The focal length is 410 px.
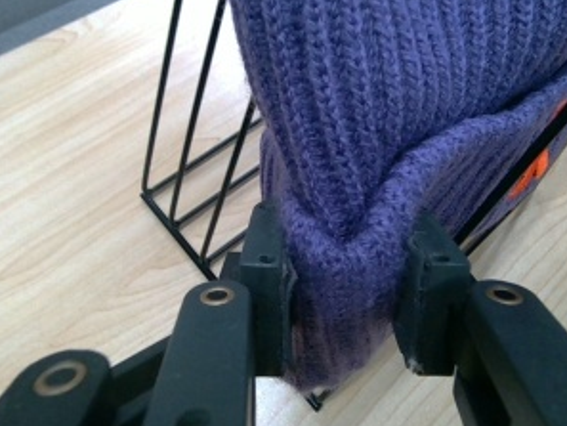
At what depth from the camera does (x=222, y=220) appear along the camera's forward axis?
249 mm

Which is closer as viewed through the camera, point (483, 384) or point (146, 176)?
point (483, 384)

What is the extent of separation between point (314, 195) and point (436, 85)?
0.096 feet

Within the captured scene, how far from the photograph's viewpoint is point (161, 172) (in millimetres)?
267

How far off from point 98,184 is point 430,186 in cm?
23.6

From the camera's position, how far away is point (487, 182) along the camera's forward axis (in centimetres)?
9.6

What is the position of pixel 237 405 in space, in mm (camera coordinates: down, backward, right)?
(22, -48, -5)

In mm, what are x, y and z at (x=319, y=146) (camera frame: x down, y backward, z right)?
(-11, -70, 6)

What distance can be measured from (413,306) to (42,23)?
151.2 centimetres

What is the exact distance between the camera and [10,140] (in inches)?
11.14

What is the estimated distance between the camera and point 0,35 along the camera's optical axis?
1.222 metres

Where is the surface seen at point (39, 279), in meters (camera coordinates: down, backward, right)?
(0.037, -0.232, -0.136)

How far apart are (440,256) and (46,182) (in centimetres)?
26.5

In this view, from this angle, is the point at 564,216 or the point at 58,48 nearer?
the point at 564,216

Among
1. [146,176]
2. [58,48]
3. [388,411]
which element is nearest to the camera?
[388,411]

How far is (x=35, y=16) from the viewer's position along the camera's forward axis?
1.263 metres

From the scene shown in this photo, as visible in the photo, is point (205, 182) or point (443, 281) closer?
point (443, 281)

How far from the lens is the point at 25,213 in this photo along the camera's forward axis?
254mm

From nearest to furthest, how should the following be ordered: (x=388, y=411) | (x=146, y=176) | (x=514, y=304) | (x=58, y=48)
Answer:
1. (x=514, y=304)
2. (x=388, y=411)
3. (x=146, y=176)
4. (x=58, y=48)

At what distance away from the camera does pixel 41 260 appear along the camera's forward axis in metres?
0.238

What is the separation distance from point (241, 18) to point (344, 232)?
0.040m

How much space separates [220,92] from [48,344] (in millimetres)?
194

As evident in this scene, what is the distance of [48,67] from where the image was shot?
1.050ft
